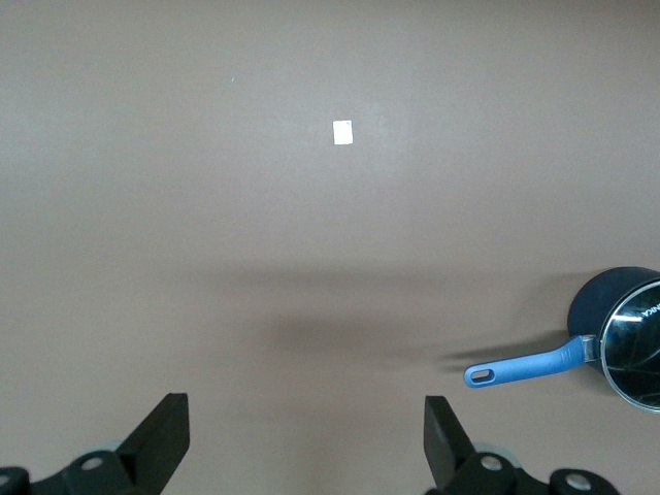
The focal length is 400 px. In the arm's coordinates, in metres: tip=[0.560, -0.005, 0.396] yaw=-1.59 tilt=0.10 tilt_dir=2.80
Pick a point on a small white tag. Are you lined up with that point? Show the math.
Small white tag: at (342, 132)
Where the gripper would land: (335, 243)
Error right in the picture ≈ 0.013 m
Error up in the picture ≈ 0.152 m
Picture right, in the arm's axes = (cos(yaw), sin(yaw)) = (cos(-1.59), sin(-1.59)) = (-0.019, -1.000)
Picture up, in the arm's axes = (-sin(yaw), cos(yaw)) = (1.000, -0.019)
Move = error right * picture right + error up * picture up = 0.013 * (-0.019, -1.000) + 0.152 * (1.000, -0.019) = (0.152, -0.016) m
New position = tip + move = (0.560, -0.005) + (0.152, -0.016) = (0.712, -0.021) m
Length of the move = sqrt(0.152^2 + (-0.016)^2) = 0.153 m
Lined up (within 0.02 m)? 0.153 >= 0.02, so no
